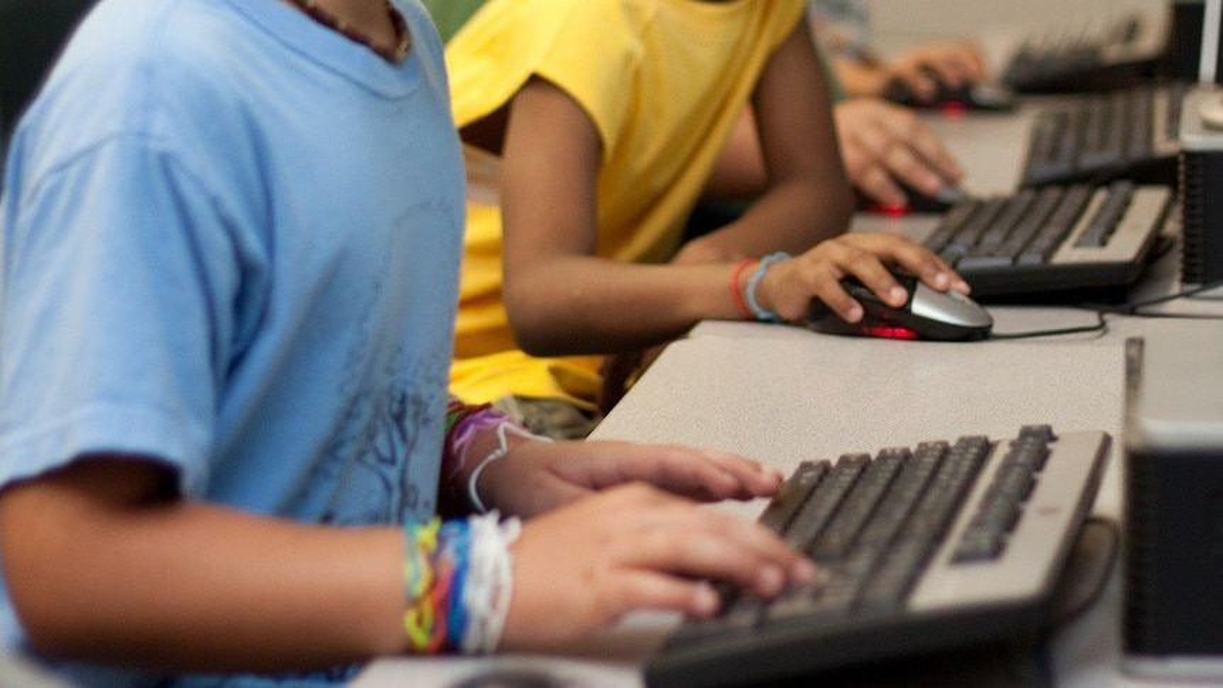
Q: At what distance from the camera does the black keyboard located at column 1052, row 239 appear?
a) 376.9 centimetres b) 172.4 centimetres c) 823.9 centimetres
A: b)
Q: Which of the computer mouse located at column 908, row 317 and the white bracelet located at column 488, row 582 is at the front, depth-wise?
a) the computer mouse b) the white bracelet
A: b)
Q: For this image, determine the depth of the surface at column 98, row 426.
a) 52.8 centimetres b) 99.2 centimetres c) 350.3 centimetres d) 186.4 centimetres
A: b)
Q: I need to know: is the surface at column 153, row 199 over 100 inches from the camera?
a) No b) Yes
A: a)
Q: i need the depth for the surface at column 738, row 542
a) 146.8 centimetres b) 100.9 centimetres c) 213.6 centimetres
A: b)
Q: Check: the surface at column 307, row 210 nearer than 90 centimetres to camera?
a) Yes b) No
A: b)
